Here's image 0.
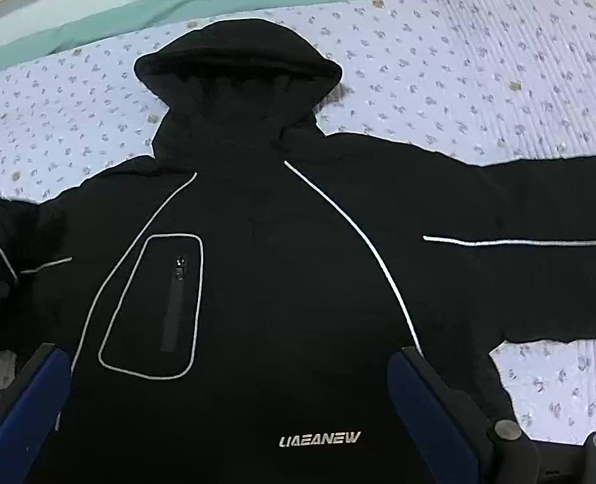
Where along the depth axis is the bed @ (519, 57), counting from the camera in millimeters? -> Somewhere near 484 millimetres.
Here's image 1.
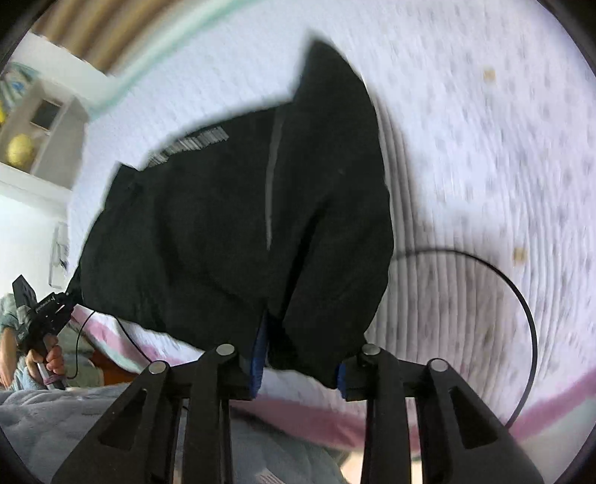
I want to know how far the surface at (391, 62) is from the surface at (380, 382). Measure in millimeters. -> That's roughly 389 millimetres.
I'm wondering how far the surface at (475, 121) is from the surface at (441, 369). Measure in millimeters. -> It comes to 278 millimetres.
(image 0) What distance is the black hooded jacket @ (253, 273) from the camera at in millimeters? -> The black hooded jacket @ (253, 273) sits about 415 millimetres away.
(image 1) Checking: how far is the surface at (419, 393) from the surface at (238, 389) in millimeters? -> Roughly 65 millimetres in a straight line.
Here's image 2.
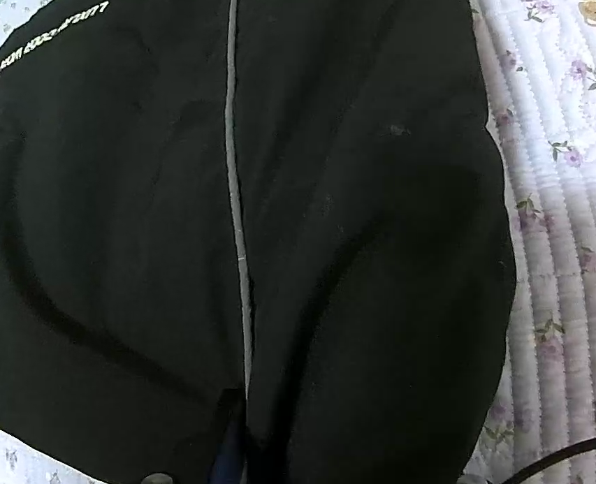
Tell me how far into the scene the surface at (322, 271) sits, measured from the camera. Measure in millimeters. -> About 107 millimetres.
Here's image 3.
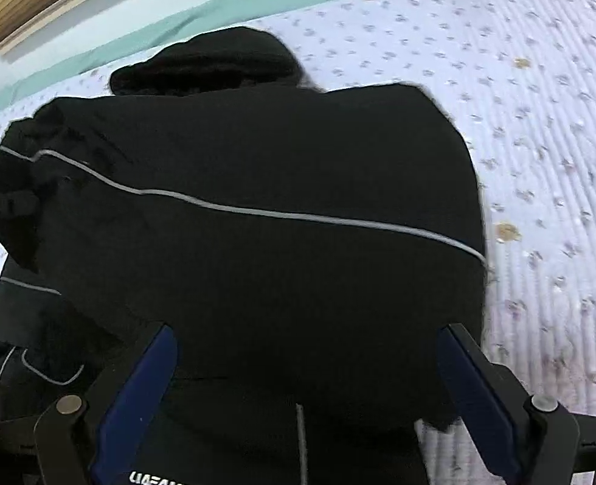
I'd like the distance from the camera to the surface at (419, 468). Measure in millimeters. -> It's 191 millimetres away.
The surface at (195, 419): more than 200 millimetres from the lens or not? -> Yes.
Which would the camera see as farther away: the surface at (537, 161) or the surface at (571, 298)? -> The surface at (537, 161) is further away.
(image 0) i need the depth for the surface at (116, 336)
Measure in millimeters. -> Roughly 382 millimetres from the viewpoint.
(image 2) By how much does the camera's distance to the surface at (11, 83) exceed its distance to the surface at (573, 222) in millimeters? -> Just about 89 millimetres.
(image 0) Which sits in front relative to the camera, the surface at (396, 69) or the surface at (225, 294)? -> The surface at (225, 294) is nearer the lens.
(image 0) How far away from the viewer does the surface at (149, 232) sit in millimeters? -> 445 millimetres.
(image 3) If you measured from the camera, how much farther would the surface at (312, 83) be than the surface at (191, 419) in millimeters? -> Around 230 millimetres deeper.
